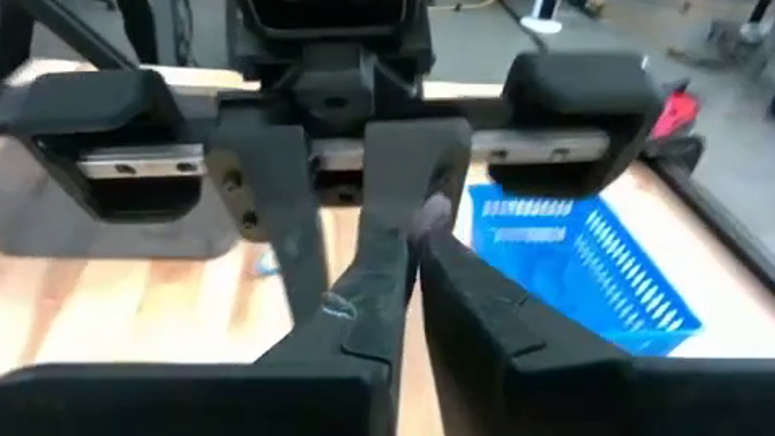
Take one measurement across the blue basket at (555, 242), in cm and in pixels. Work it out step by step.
Actual size: about 17.3 cm
Edges: (477, 185), (692, 334)
Size in the image = sqrt((692 - 477)^2 + (334 - 185)^2) = 262 px
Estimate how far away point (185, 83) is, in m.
0.656
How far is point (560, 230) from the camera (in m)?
0.444
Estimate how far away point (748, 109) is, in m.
2.955
